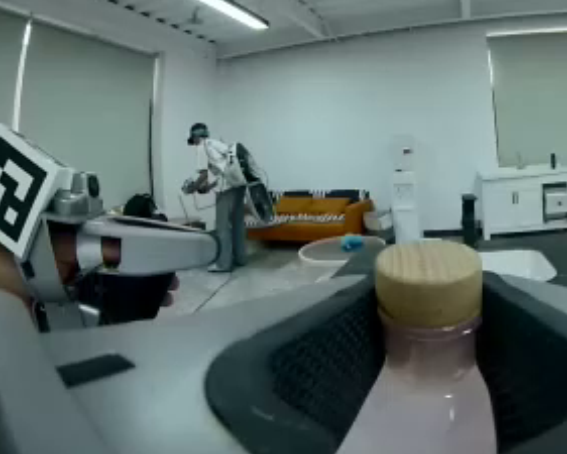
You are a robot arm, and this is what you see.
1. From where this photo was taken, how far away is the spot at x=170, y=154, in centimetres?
That's 446 centimetres.
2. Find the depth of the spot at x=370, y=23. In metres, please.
Maybe 3.19 metres.
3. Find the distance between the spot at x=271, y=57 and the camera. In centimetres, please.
The spot at x=271, y=57 sits about 431 centimetres away.
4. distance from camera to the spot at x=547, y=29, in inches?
Estimated at 84 inches.
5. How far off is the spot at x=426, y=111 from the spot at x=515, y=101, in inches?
Approximately 46 inches.
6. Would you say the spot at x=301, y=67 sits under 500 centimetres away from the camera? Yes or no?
yes
